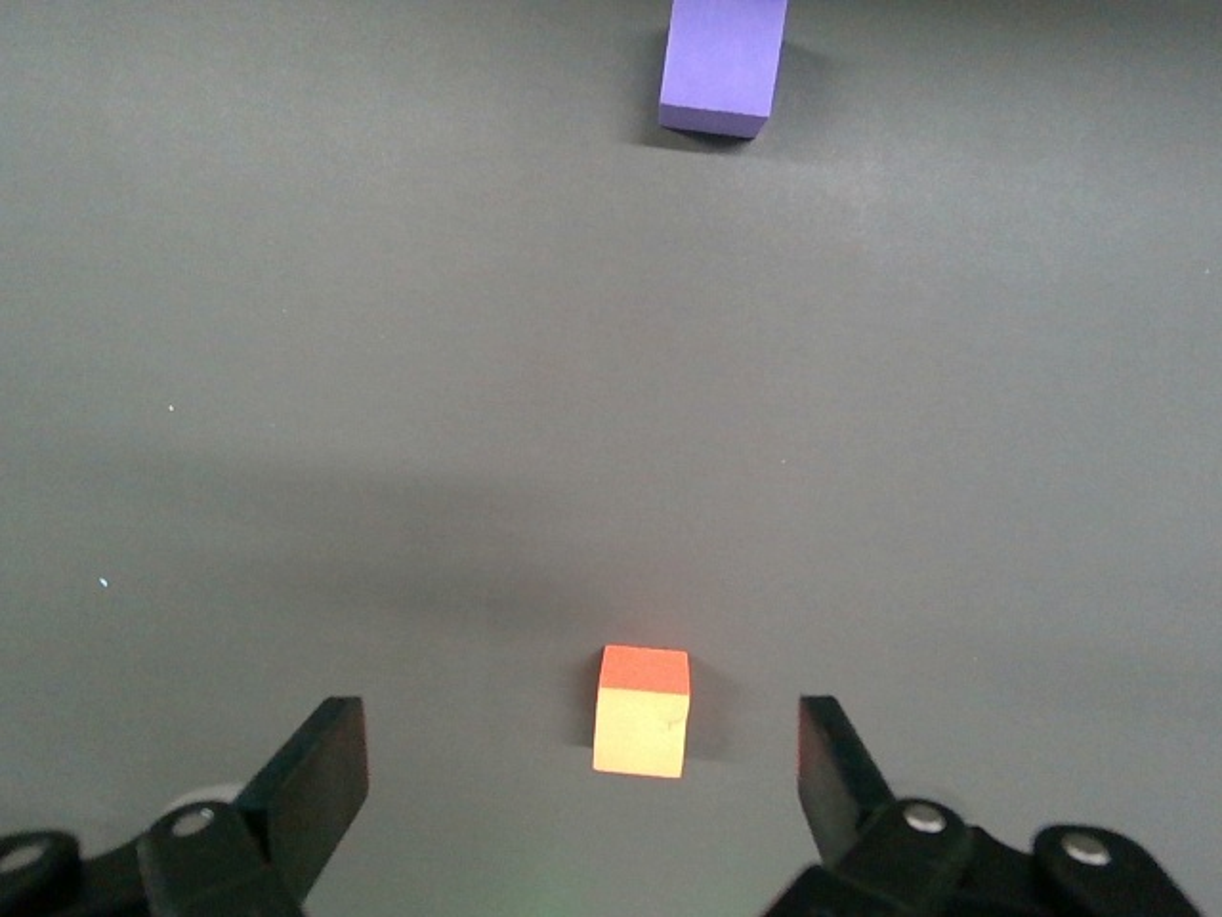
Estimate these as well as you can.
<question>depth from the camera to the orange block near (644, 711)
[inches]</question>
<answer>The camera is 18.9 in from the orange block near (644, 711).</answer>
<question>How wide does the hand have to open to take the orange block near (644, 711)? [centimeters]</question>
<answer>Roughly 6.0 cm.</answer>
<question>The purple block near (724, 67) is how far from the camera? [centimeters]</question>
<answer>I'd estimate 40.0 cm.</answer>
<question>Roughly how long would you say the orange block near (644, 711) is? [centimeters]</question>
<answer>About 8.4 cm.</answer>
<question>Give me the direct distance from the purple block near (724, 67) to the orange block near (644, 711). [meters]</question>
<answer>Estimated: 0.388 m.</answer>
